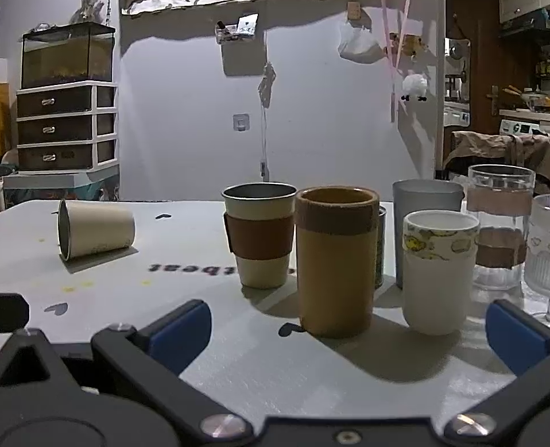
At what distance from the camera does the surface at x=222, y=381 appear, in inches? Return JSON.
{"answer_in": 11.9}

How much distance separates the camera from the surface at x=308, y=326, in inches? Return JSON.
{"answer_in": 14.6}

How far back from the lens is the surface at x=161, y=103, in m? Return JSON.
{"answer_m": 1.413}

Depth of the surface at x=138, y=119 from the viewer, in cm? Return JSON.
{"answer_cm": 143.9}

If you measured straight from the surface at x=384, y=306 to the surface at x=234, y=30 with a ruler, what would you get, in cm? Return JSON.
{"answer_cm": 115.1}

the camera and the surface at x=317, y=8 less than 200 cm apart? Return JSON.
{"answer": true}

